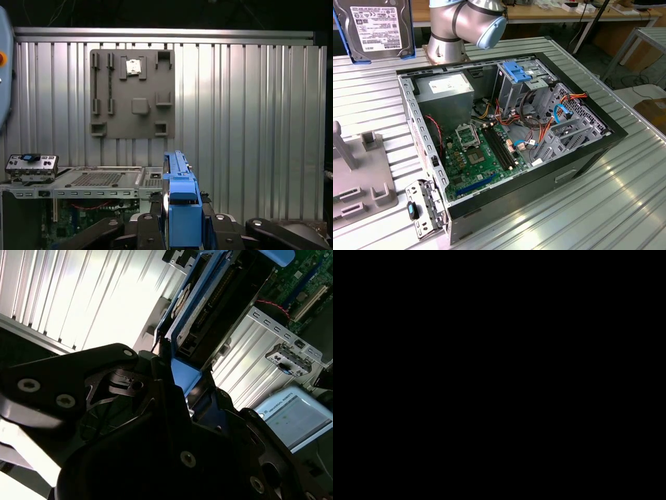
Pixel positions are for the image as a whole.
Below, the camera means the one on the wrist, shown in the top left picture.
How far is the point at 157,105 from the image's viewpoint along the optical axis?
47.8cm

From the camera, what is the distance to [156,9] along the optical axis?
1.323m

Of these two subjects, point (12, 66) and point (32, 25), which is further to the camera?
point (32, 25)

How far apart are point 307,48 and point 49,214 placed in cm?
76.7

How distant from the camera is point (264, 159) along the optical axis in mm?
529

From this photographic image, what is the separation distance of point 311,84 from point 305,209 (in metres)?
0.328

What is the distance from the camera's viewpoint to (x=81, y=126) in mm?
510

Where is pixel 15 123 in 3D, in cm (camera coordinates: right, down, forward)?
(-37.4, -1.1, 50.3)

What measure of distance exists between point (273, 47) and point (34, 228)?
28.64 inches

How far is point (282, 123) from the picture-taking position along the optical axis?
529mm

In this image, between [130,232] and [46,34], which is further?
[46,34]

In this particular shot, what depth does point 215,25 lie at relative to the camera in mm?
1340

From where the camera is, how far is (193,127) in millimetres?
520

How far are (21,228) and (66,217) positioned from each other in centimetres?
9.5

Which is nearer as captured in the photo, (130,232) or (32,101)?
(130,232)

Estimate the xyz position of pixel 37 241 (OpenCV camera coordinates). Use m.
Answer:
(-0.304, 0.267, 0.479)

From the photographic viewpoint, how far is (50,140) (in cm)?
50.9
